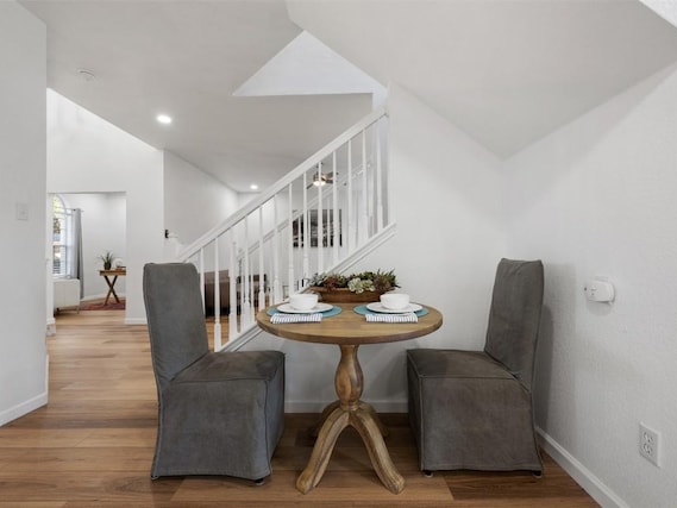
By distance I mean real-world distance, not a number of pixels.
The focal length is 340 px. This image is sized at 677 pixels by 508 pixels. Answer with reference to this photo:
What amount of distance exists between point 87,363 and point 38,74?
2360 millimetres

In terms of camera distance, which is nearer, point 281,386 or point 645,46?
point 645,46

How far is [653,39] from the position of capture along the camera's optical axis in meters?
1.00

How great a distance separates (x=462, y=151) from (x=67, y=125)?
581 centimetres

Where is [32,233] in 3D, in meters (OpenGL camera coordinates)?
(-1.95, 0.13, -2.18)

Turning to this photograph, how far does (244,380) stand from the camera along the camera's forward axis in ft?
4.91

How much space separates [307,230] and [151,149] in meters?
3.87

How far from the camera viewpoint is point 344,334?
3.95ft

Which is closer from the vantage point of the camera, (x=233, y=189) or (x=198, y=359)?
(x=198, y=359)

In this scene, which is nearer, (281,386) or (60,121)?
(281,386)

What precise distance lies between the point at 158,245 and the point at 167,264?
3635mm

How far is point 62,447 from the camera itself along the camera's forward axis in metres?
1.75

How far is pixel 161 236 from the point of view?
193 inches

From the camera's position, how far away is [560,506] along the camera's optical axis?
1314mm

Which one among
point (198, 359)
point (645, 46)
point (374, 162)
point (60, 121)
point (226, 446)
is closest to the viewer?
point (645, 46)

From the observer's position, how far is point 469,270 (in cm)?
217

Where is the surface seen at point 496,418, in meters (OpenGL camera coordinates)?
(0.70, -0.72, -1.48)

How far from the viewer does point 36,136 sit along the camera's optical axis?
222cm

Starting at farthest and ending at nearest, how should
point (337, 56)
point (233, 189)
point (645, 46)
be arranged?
point (233, 189) → point (337, 56) → point (645, 46)

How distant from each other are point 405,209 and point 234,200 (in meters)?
6.87

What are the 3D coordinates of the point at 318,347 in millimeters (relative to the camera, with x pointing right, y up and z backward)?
(-127, -595, -2140)

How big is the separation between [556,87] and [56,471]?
2810 millimetres

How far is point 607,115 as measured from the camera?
132 centimetres
